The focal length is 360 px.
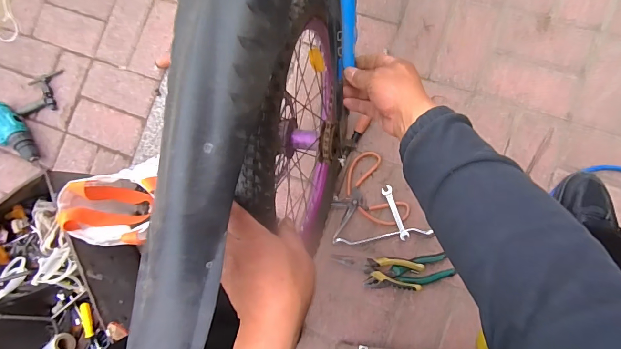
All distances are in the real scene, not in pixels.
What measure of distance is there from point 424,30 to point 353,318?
0.645 meters

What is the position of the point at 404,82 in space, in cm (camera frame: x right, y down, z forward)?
(11.2, -10.9, 42.4)

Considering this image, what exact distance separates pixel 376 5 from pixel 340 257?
56.7 centimetres

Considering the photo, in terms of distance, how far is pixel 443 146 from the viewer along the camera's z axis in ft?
1.187

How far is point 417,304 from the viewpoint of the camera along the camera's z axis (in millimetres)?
747

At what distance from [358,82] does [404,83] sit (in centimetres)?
7.4

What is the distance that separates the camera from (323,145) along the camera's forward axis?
0.540m

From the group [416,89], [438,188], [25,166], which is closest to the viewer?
[438,188]

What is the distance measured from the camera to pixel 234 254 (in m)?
0.342

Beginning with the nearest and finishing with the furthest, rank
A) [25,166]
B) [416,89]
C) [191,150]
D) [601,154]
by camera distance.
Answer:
1. [191,150]
2. [416,89]
3. [601,154]
4. [25,166]

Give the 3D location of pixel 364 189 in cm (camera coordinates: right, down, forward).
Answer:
(11.6, 3.2, 77.5)

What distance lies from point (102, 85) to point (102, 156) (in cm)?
17.2

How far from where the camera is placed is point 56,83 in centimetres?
90.1

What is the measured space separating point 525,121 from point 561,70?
12.9cm

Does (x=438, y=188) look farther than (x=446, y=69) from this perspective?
No

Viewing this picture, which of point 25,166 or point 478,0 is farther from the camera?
point 25,166

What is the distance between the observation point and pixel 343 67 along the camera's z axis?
0.479m

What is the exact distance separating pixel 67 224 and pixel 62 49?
517 mm

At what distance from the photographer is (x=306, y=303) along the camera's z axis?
34.1cm

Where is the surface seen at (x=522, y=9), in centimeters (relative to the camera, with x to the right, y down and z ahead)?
(45.8, -35.5, 77.0)

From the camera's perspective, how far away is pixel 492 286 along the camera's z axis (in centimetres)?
29.3

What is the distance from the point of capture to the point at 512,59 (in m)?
0.761

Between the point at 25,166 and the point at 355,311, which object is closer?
the point at 355,311
